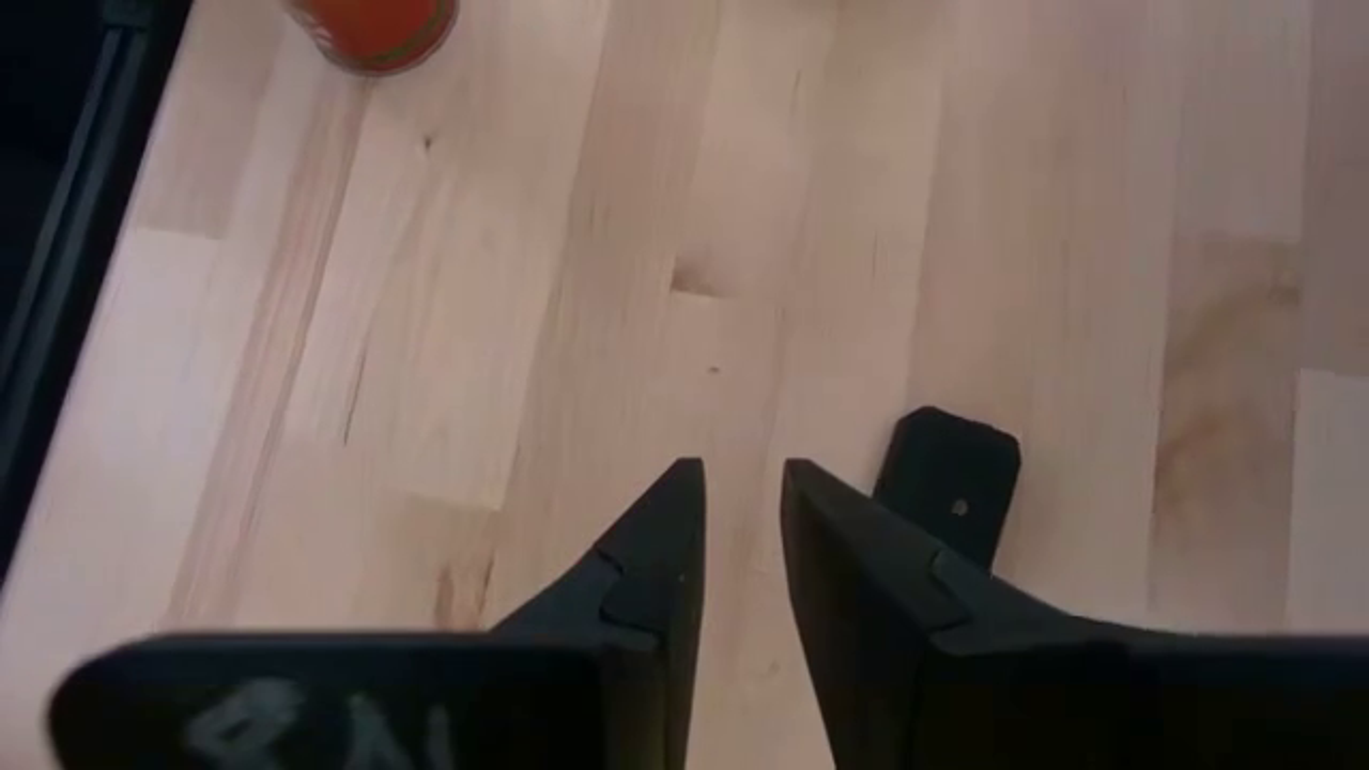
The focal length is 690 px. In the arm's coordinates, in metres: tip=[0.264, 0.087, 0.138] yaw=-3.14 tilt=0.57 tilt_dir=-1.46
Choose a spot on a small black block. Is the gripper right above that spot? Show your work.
Small black block: at (952, 460)
Where the gripper would land: (736, 517)
Offset right in the picture ≈ 0.075 m
Offset up in the picture ≈ 0.019 m
Picture right, in the arm's axes = (cos(yaw), sin(yaw)) = (cos(-3.14), sin(-3.14)) = (-1.000, -0.002)
Picture up, in the arm's axes = (-sin(yaw), cos(yaw)) = (0.002, -1.000)
Move = offset right * picture right + offset up * picture up = 0.075 * (-1.000, -0.002) + 0.019 * (0.002, -1.000) = (-0.075, -0.019) m
Target = tip + move = (0.264, 0.087) + (-0.075, -0.019) = (0.189, 0.068) m
Distance to move = sqrt((-0.075)^2 + (-0.019)^2) = 0.077 m
Lined up (within 0.02 m)? 0.077 >= 0.02, so no
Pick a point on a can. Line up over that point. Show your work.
Can: at (377, 35)
Where the gripper would land: (736, 517)
Offset right in the picture ≈ -0.144 m
Offset up in the picture ≈ 0.190 m
Picture right, in the arm's axes = (cos(yaw), sin(yaw)) = (cos(-3.14), sin(-3.14)) = (-1.000, -0.002)
Picture up, in the arm's axes = (-sin(yaw), cos(yaw)) = (0.002, -1.000)
Move = offset right * picture right + offset up * picture up = -0.144 * (-1.000, -0.002) + 0.190 * (0.002, -1.000) = (0.144, -0.190) m
Target = tip + move = (0.264, 0.087) + (0.144, -0.190) = (0.408, -0.103) m
Distance to move = sqrt(0.144^2 + (-0.190)^2) = 0.238 m
Lined up to begin with (within 0.02 m)? 0.238 >= 0.02, so no
